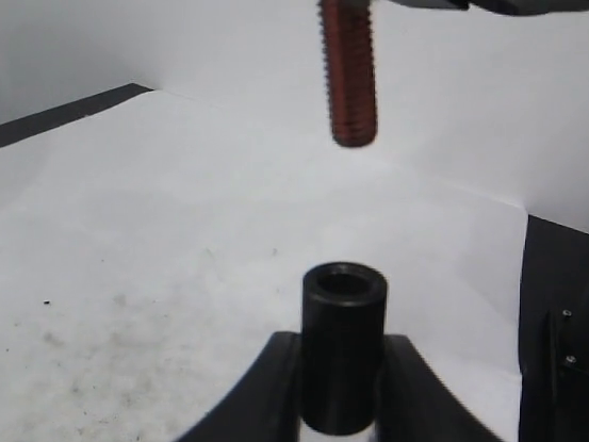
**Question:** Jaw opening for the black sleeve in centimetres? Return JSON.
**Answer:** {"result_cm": 1.8}

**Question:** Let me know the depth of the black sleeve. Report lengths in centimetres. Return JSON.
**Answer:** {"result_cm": 10.6}

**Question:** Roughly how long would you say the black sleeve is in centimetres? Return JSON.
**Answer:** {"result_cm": 3.8}

